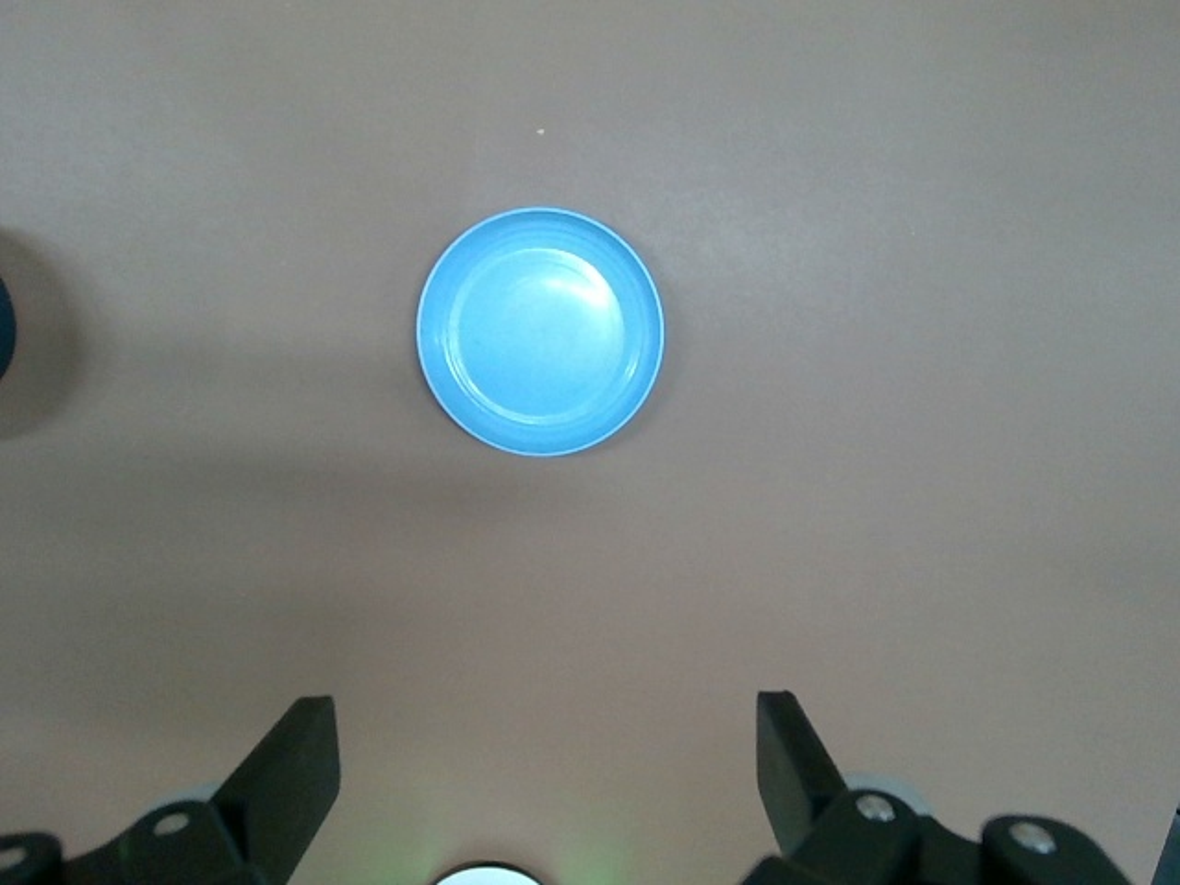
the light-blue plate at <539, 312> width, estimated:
19.7 cm
